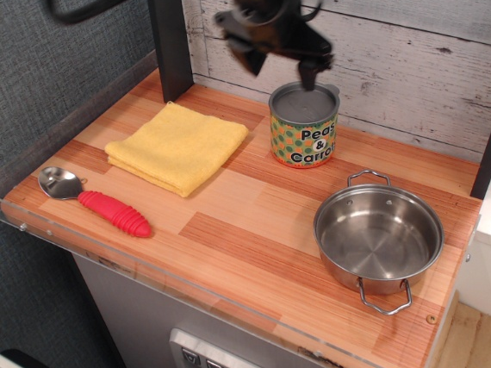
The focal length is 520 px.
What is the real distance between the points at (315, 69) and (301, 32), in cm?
3.2
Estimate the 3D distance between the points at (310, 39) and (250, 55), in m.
0.071
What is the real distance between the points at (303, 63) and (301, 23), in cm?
3.1
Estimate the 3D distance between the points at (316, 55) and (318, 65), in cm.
2.0
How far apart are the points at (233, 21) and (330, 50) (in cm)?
8.5
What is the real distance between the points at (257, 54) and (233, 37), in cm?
4.3
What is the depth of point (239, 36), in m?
0.441
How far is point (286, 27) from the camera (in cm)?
40.7
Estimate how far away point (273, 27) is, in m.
0.386
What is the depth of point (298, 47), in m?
0.415
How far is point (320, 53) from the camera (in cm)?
41.1
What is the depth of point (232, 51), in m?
0.452
